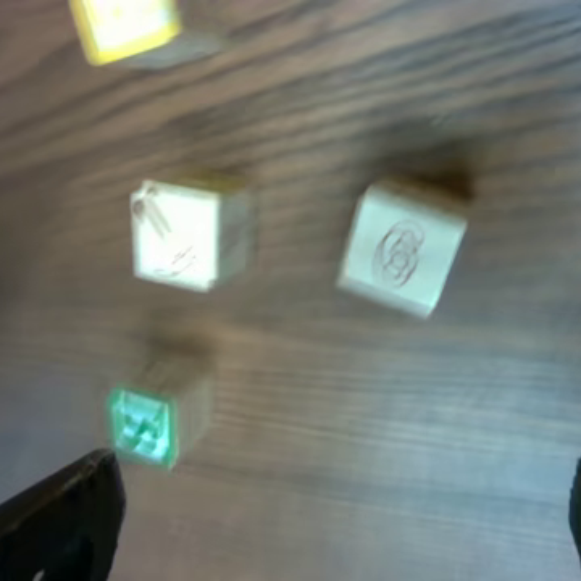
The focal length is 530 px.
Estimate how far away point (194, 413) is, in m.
0.220
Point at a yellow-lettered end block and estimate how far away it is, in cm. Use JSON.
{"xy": [128, 26], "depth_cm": 15.3}
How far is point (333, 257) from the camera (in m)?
0.191
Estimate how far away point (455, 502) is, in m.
0.211
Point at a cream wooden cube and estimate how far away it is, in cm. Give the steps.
Pixel: (410, 223)
Endpoints: (353, 225), (452, 261)
Size in pixels = sqrt((452 - 353)^2 + (261 - 225)^2) = 105 px
True size ≈ 3.0 cm
Depth = focal length * true size / size in pixels = 530 * 3.0 / 105 = 15.1 cm
